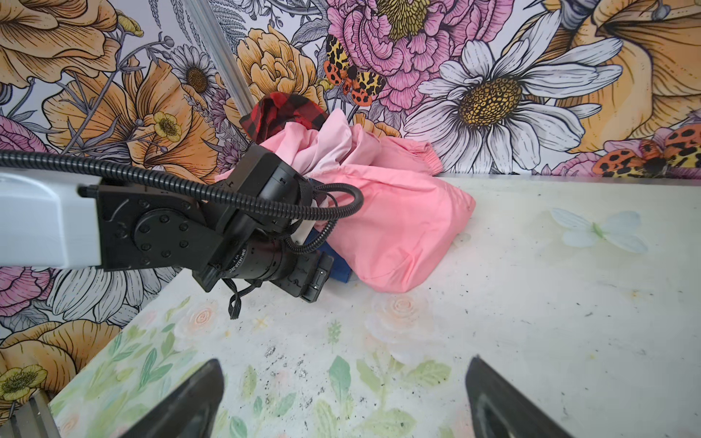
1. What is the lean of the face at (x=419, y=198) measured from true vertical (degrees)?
24
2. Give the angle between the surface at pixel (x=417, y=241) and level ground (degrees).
43
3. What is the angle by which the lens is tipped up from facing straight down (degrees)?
52
